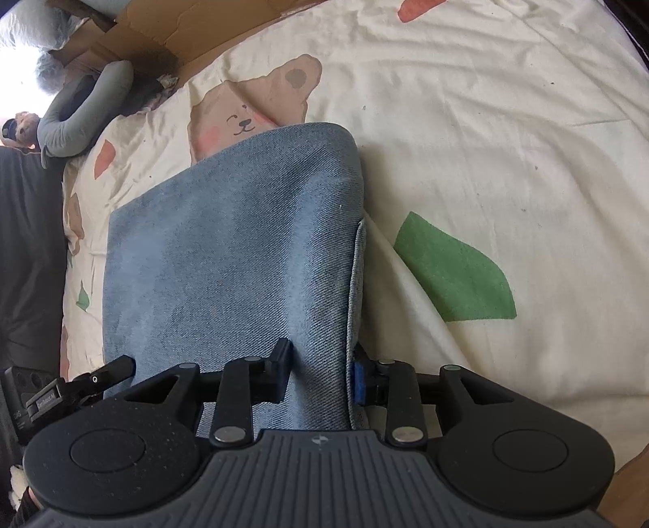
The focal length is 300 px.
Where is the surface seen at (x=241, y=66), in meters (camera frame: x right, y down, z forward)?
(-0.099, -0.264, 0.309)

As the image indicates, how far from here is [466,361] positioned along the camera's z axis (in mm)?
131

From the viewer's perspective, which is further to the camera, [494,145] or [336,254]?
[494,145]

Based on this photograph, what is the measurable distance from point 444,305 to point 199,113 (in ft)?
1.177

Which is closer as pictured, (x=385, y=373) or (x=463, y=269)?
(x=385, y=373)

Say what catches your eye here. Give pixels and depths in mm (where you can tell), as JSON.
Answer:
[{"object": "cream bedsheet", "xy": [487, 122], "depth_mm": 148}, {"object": "denim", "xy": [243, 252], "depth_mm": 157}, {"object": "neck pillow", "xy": [77, 114]}]

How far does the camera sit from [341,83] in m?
0.216

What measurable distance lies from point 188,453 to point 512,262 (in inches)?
6.05

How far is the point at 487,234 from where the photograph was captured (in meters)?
0.140

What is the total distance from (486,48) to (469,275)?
0.175m

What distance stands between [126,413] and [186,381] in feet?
0.073

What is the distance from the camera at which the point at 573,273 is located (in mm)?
111

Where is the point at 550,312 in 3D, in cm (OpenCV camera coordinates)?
(11.2, 1.9, 11.5)

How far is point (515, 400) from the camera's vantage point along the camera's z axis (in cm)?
6.2

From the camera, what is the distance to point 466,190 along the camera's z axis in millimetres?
150

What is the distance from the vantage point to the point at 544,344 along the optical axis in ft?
0.374

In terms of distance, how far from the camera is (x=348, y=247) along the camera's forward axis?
0.125 meters

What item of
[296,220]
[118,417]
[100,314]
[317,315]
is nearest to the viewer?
[118,417]
